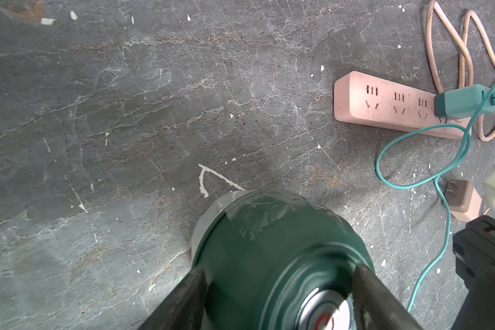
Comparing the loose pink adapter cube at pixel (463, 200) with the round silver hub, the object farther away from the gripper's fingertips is the loose pink adapter cube.
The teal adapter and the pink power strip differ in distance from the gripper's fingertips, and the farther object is the teal adapter.
